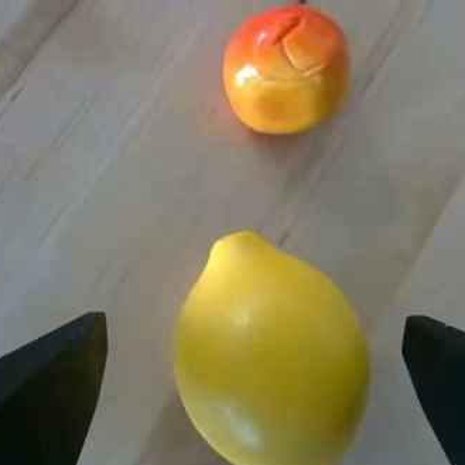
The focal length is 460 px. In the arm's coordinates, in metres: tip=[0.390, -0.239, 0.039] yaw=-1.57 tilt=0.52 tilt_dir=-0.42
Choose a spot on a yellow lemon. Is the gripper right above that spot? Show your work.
Yellow lemon: pixel (272, 368)
Where the gripper would land: (253, 338)
Gap right in the picture ≈ -0.002 m
Gap up in the picture ≈ -0.005 m
Picture right, in the arm's axes = (cos(yaw), sin(yaw)) = (cos(-1.57), sin(-1.57)) = (0.001, -1.000)
Picture up, in the arm's axes = (-sin(yaw), cos(yaw)) = (1.000, 0.001)
Move = gap right * picture right + gap up * picture up = -0.002 * (0.001, -1.000) + (-0.005) * (1.000, 0.001) = (-0.005, 0.002) m
Goal = tip + move = (0.390, -0.239) + (-0.005, 0.002) = (0.385, -0.237) m
Length of the move = sqrt((-0.005)^2 + 0.002^2) = 0.005 m
Lined up (within 0.02 m)? 0.005 < 0.02, so yes
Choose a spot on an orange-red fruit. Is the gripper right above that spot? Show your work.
Orange-red fruit: pixel (286, 68)
Where the gripper would land: (253, 338)
Gap right in the picture ≈ 0.006 m
Gap up in the picture ≈ 0.064 m
Picture right, in the arm's axes = (cos(yaw), sin(yaw)) = (cos(-1.57), sin(-1.57)) = (0.001, -1.000)
Picture up, in the arm's axes = (-sin(yaw), cos(yaw)) = (1.000, 0.001)
Move = gap right * picture right + gap up * picture up = 0.006 * (0.001, -1.000) + 0.064 * (1.000, 0.001) = (0.064, -0.006) m
Goal = tip + move = (0.390, -0.239) + (0.064, -0.006) = (0.454, -0.245) m
Length of the move = sqrt(0.064^2 + (-0.006)^2) = 0.064 m
Lined up (within 0.02 m)? 0.064 >= 0.02, so no
